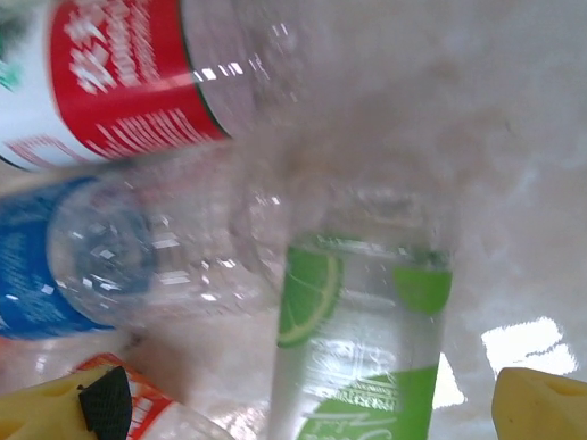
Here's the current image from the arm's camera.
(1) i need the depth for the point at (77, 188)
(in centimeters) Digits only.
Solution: 16.9
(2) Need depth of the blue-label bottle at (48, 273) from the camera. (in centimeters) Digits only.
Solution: 15.3
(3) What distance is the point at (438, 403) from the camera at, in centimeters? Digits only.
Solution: 18.8
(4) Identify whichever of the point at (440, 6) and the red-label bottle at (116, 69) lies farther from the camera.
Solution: point at (440, 6)
